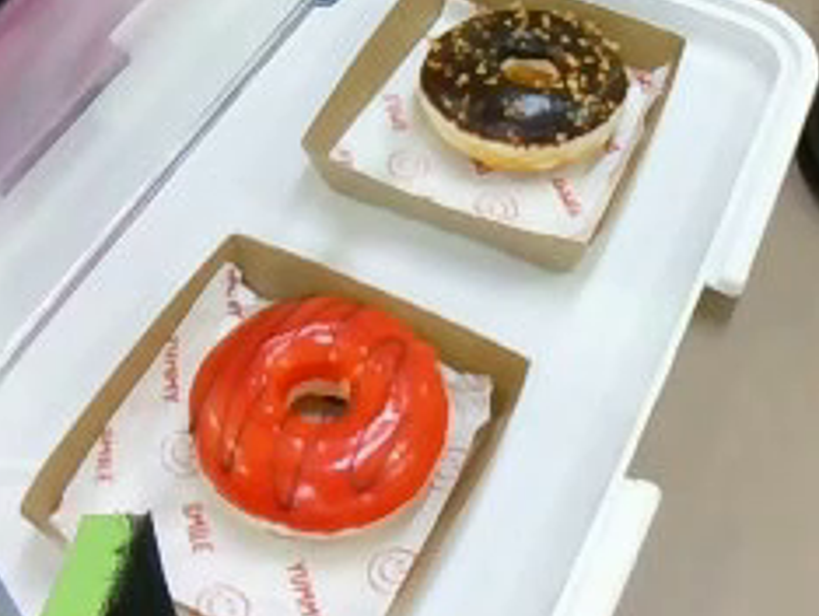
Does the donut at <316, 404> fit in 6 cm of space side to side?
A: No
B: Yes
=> A: No
